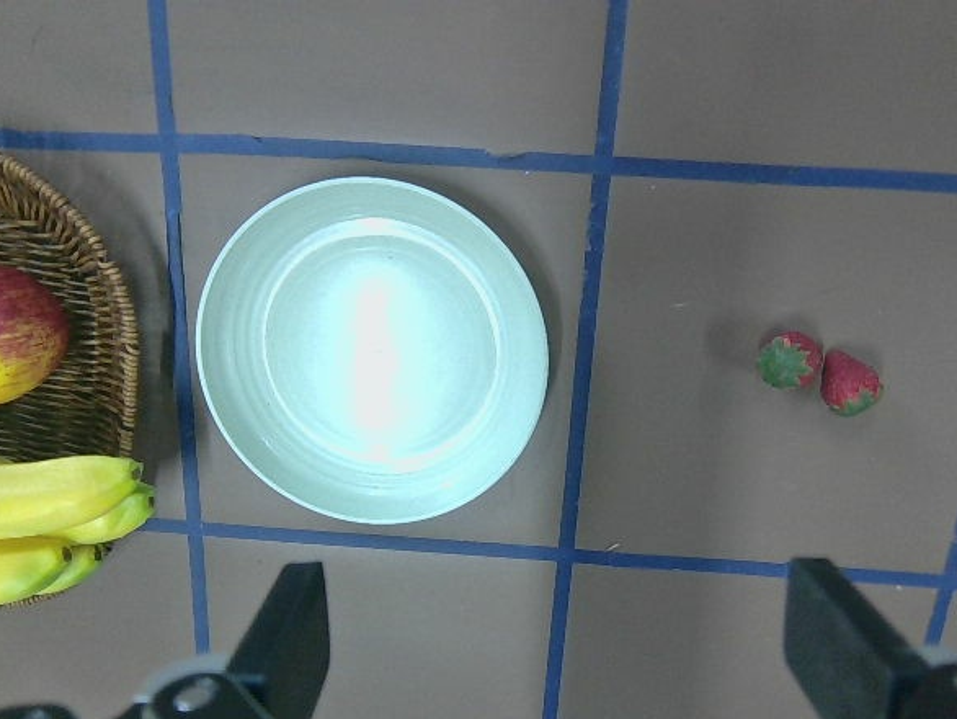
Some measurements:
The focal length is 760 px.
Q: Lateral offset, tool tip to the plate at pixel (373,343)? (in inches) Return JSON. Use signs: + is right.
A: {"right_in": -3.6}
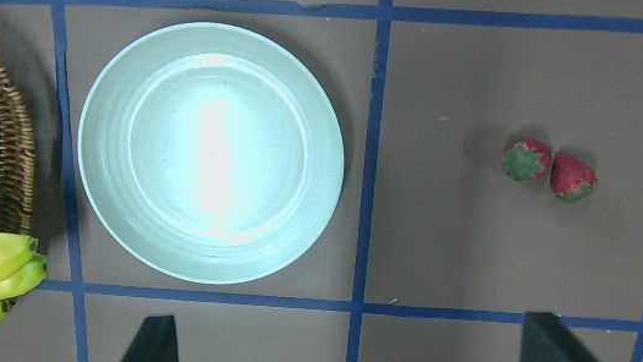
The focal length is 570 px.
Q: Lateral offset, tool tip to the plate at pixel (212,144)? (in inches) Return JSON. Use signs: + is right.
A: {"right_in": -3.5}
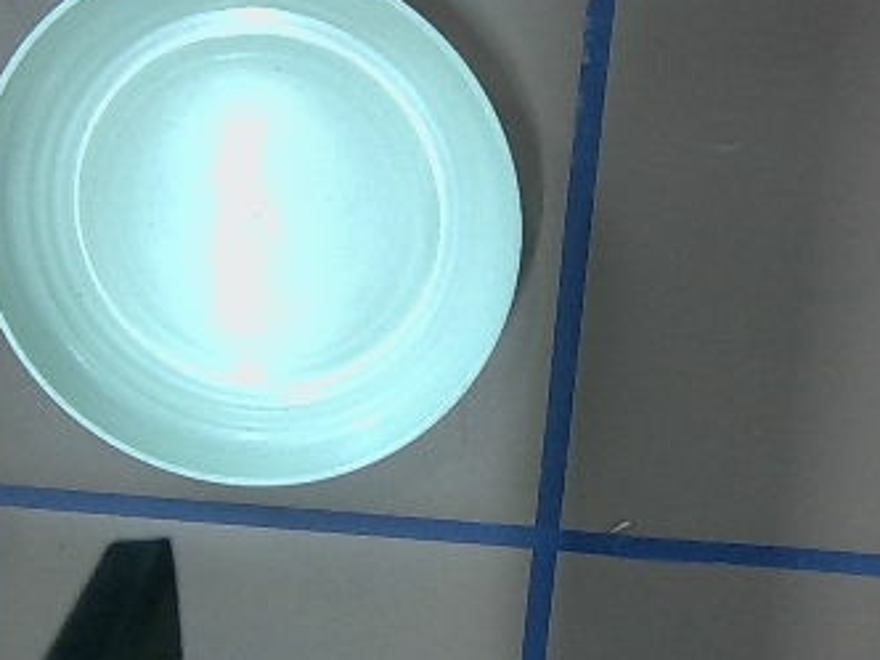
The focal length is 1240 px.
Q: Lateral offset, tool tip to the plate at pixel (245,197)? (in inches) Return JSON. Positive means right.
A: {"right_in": -3.8}
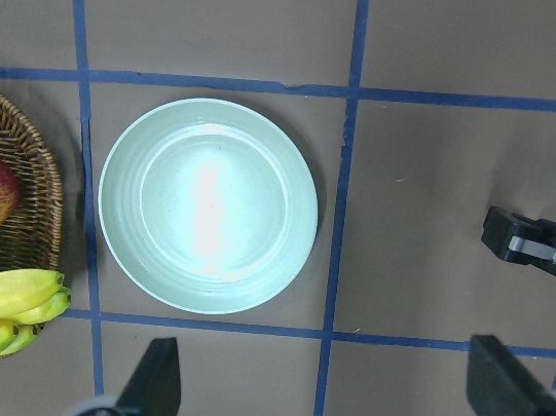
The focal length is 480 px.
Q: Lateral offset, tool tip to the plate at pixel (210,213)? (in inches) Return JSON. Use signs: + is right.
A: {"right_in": -3.5}
